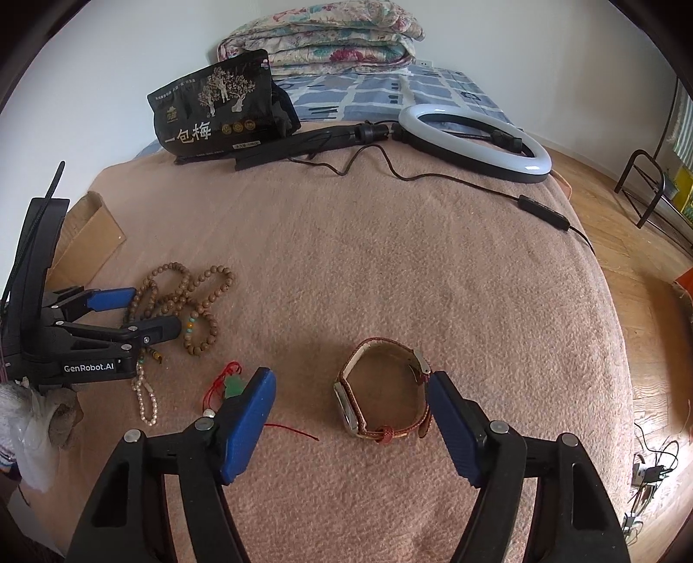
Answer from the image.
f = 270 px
Q: What depth does the camera see the black snack bag near (212, 116) at? (in inches)
A: 10.7 inches
Q: does the watch near (383, 392) sit further than 10 inches away from the lens
Write 1 for yes and 0 for no.
A: 0
Q: Need to know if the spot at pixel (501, 433) is further from the camera than the spot at pixel (561, 357). Write 1 for yes and 0 for no.
A: 0
Q: Guess how far the spot at pixel (343, 195) is from the lens. (in inches)
A: 10.0 inches
Q: Quick one: depth of the spot at pixel (425, 168)? (in inches)
A: 11.0 inches
